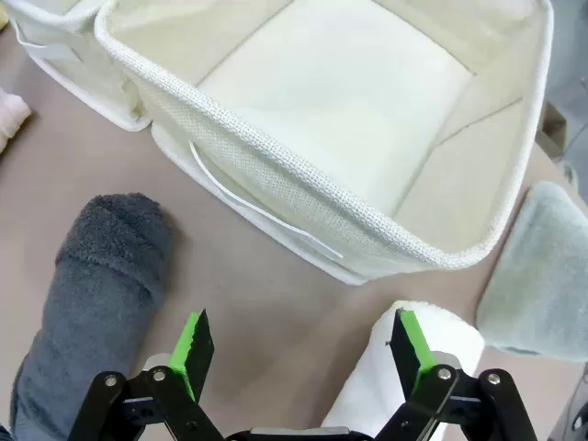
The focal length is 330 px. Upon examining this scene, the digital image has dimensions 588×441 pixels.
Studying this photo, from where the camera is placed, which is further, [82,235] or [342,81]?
[342,81]

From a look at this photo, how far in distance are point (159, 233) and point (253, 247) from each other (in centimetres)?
7.4

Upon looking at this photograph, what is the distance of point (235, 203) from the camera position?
0.24 meters

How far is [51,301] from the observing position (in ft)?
0.55

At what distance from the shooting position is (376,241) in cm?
13.1

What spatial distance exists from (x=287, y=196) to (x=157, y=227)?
0.341 feet

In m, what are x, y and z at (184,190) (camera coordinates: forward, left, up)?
(0.253, 0.087, 0.030)

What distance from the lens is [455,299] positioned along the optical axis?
0.879ft

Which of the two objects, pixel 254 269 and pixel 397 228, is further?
pixel 254 269

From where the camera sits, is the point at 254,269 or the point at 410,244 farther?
the point at 254,269

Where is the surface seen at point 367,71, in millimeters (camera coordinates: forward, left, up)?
(289, -69, 150)

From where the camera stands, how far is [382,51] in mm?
295

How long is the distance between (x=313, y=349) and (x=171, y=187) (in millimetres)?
169

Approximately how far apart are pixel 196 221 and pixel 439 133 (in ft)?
0.76

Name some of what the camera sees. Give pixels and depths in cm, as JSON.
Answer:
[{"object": "white rolled towel", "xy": [371, 388], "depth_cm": 19.3}, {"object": "dark grey towel", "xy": [87, 294], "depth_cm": 16.9}, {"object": "grey-teal towel", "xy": [537, 271], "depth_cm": 22.3}]

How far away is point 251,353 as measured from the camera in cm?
24.1

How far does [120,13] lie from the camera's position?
0.428 ft

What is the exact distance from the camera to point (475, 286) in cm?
27.3
